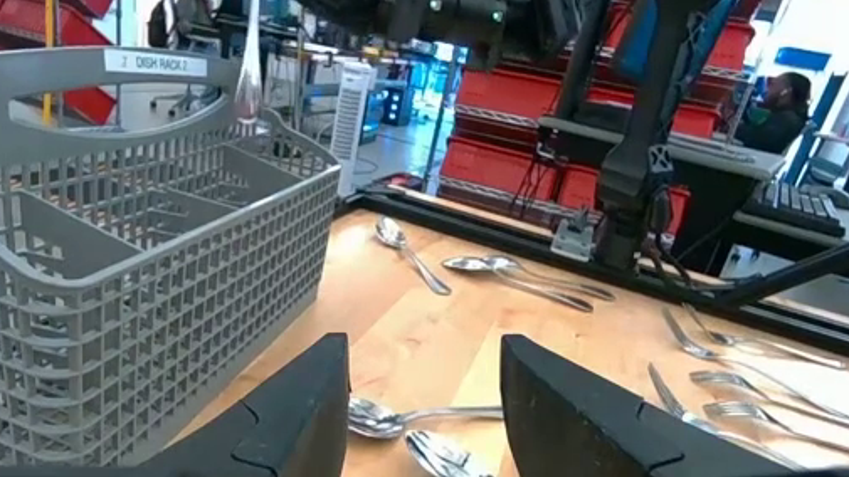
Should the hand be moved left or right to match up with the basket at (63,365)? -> left
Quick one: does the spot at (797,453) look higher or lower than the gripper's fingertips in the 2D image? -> lower
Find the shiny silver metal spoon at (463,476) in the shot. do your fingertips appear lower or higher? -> higher
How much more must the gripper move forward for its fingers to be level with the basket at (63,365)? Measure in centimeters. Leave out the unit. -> 11.0
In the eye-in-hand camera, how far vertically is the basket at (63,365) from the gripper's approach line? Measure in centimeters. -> down 6.7
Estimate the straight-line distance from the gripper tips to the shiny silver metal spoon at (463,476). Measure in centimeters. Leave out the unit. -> 24.8
